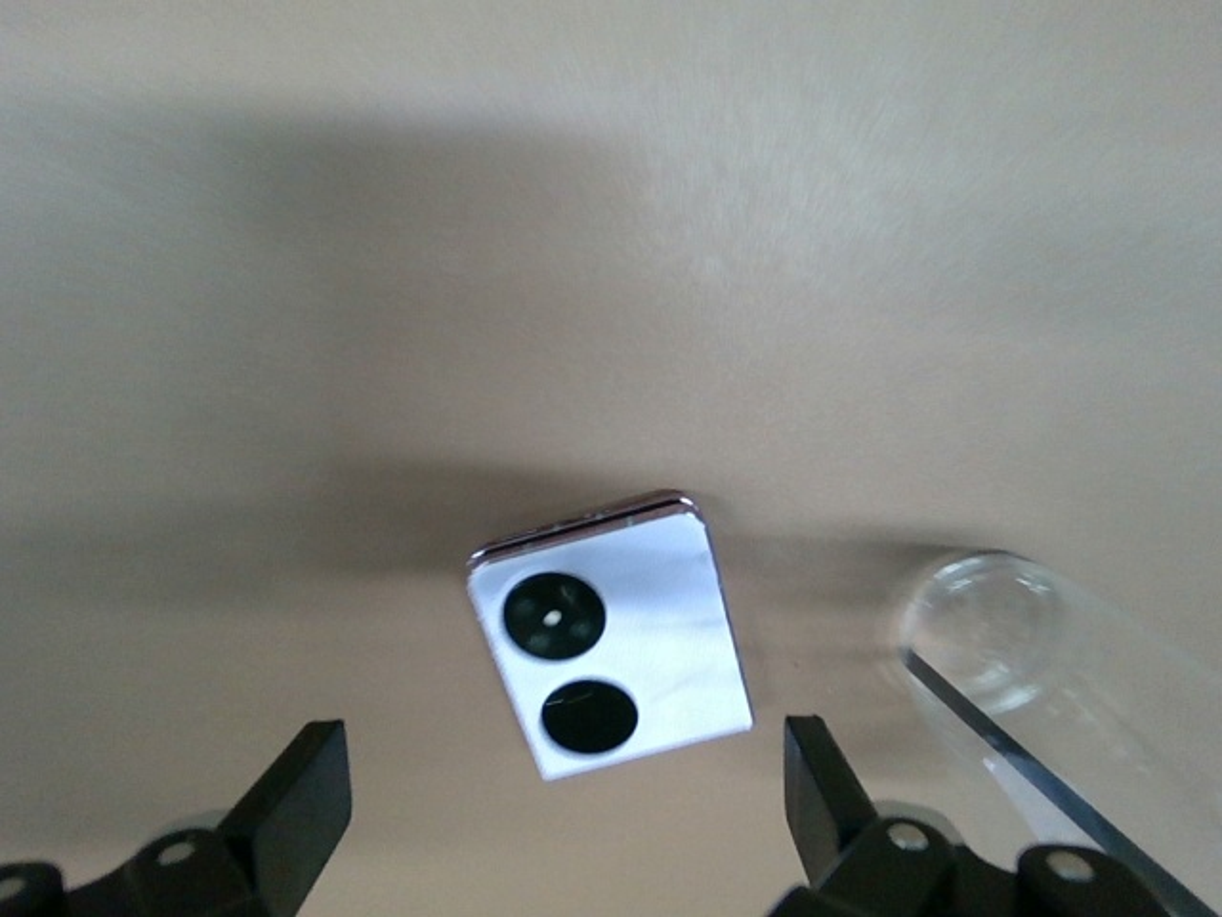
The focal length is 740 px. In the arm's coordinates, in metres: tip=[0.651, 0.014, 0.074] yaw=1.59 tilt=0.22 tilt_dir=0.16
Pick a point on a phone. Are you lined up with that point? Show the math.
Phone: pixel (608, 656)
Going straight down, the gripper lands at: (570, 588)
Gap right in the picture ≈ 0.011 m
Gap up in the picture ≈ -0.024 m
Picture right, in the arm's axes = (cos(yaw), sin(yaw)) = (cos(1.59), sin(1.59)) = (-0.019, 1.000)
Picture up, in the arm's axes = (-sin(yaw), cos(yaw)) = (-1.000, -0.019)
Move = gap right × picture right + gap up × picture up = 0.011 × (-0.019, 1.000) + (-0.024) × (-1.000, -0.019) = (0.024, 0.011) m
Target = tip + move = (0.651, 0.014) + (0.024, 0.011) = (0.675, 0.025) m
Distance to move = √(0.024² + 0.011²) = 0.026 m
Lined up (within 0.02 m)? 0.026 ≥ 0.02, so no
